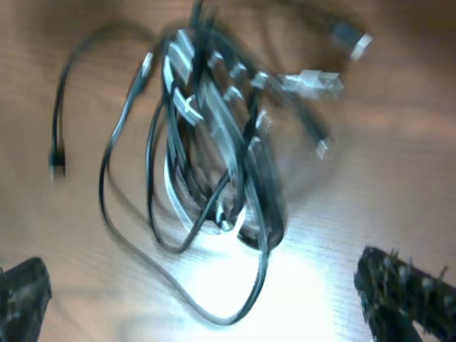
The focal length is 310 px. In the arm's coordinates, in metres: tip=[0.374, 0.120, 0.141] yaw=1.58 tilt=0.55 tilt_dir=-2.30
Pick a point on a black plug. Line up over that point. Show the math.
Black plug: pixel (58, 152)
Spot straight below the gripper: (277, 203)
Offset right in the picture ≈ -0.227 m
Offset up in the picture ≈ 0.035 m
Picture right, in the arm's axes = (cos(yaw), sin(yaw)) = (cos(1.58), sin(1.58)) = (-0.009, 1.000)
Picture up, in the arm's axes = (-sin(yaw), cos(yaw)) = (-1.000, -0.009)
Move = offset right · picture right + offset up · picture up = -0.227 · (-0.009, 1.000) + 0.035 · (-1.000, -0.009) = (-0.033, -0.227) m
Target = tip + move = (0.374, 0.120) + (-0.033, -0.227) = (0.341, -0.107) m
Length of the move = √((-0.033)² + (-0.227)²) = 0.229 m
Lined up before moving (within 0.02 m)? 0.229 ≥ 0.02, so no
